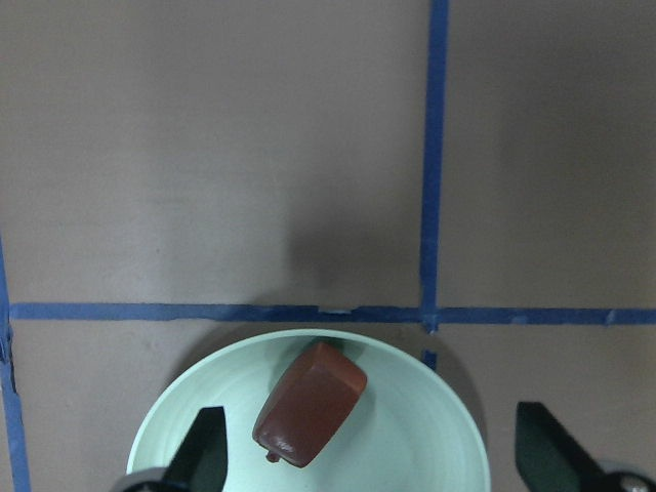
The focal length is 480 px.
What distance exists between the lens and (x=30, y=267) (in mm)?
270

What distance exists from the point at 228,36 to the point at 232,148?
58mm

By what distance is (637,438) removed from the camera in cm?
30.7

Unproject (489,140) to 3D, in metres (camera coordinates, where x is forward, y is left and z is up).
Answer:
(0.264, -0.084, 0.058)

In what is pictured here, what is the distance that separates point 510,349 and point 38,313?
0.281 metres

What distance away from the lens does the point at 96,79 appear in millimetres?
254

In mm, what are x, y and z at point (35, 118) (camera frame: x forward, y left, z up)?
(255, 161, 69)

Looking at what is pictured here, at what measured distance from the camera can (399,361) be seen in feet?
0.890

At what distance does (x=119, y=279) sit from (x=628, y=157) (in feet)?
0.973

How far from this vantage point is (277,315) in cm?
28.5

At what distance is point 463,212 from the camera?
0.893 feet

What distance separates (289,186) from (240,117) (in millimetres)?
45

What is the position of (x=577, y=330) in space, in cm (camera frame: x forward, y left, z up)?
(28.9, -14.6, -5.1)

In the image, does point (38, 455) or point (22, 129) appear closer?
point (22, 129)

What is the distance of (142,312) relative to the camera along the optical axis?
28.0cm

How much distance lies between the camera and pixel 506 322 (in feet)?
0.943

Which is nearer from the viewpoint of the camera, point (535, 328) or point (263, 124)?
point (263, 124)

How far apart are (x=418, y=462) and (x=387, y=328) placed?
0.283 ft

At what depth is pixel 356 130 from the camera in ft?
0.858

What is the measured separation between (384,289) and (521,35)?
0.513 feet

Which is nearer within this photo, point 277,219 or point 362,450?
point 277,219
